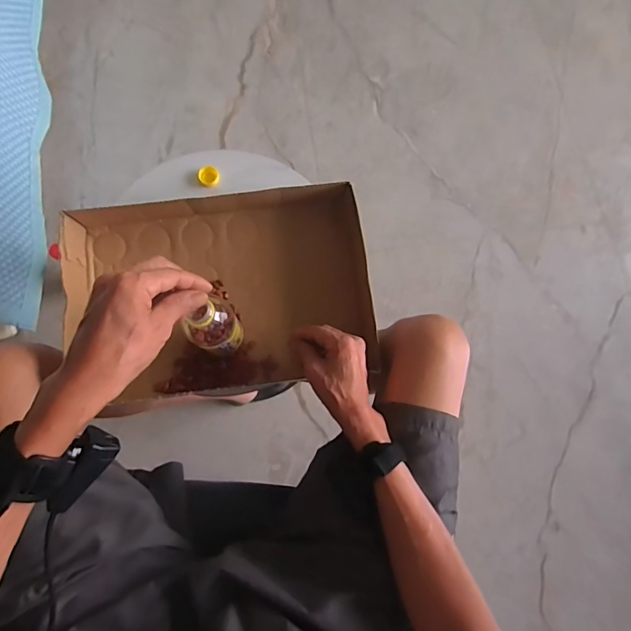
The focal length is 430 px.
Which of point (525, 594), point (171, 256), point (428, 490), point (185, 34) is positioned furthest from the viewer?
point (185, 34)

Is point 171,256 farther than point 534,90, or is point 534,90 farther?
point 534,90

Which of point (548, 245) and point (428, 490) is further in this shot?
point (548, 245)

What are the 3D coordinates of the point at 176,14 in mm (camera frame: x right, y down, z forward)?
(-418, -902, 1303)

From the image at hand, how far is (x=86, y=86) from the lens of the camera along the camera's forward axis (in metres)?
1.244

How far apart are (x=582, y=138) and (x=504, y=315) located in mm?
597

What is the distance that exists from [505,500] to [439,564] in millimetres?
677

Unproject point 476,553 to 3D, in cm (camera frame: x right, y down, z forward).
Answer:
(35.8, 53.1, 96.8)

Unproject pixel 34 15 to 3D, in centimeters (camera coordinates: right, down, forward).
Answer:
(-74.0, -78.9, 114.2)

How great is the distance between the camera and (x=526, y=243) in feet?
3.831

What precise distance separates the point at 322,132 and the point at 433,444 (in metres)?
0.963

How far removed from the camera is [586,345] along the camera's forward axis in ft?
3.669

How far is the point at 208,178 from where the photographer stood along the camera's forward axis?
27.79 inches

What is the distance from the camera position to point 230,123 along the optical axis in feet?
4.006

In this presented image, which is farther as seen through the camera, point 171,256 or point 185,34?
point 185,34

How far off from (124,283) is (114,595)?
0.364 meters

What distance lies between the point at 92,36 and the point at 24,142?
47.2 cm

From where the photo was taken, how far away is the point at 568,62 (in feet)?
4.364

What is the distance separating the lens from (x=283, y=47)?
128.7 centimetres

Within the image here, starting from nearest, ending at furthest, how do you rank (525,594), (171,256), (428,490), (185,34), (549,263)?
(428,490)
(171,256)
(525,594)
(549,263)
(185,34)

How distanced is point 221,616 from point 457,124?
1300mm

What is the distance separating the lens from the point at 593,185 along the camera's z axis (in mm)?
1187

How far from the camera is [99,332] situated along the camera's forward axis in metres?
0.341
